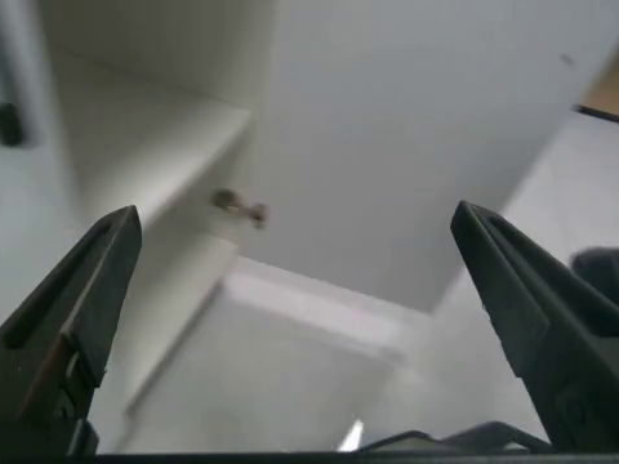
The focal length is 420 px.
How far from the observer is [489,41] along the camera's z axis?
1.755ft

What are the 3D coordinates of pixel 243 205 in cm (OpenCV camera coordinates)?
(-12.0, -4.7, 74.8)

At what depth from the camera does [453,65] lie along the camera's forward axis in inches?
21.92

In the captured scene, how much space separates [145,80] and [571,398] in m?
0.70

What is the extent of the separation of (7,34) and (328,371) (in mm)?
758

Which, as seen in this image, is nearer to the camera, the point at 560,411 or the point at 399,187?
the point at 560,411

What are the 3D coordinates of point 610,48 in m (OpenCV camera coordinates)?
(0.347, -0.213, 0.523)

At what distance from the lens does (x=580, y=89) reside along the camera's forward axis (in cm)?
55.2

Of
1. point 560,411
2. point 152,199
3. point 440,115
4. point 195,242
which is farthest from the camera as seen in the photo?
point 195,242

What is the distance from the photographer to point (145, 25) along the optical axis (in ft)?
1.96

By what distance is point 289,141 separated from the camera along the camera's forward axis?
2.156ft

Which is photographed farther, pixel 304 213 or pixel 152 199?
pixel 304 213

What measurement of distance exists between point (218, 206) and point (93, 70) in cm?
30.0

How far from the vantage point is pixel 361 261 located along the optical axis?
0.79 metres

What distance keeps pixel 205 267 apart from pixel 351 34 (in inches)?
18.78

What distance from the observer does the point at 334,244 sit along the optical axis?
30.28 inches

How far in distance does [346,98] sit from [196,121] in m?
0.21

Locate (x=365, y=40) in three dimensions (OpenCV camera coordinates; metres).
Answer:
(0.071, -0.246, 0.553)

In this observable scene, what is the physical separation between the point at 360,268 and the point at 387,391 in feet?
0.82

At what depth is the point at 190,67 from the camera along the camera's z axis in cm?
61.7

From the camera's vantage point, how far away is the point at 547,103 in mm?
570

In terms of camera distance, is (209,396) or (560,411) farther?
(209,396)

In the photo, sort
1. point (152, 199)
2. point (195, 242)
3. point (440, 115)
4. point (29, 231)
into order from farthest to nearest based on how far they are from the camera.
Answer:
point (195, 242) → point (440, 115) → point (152, 199) → point (29, 231)
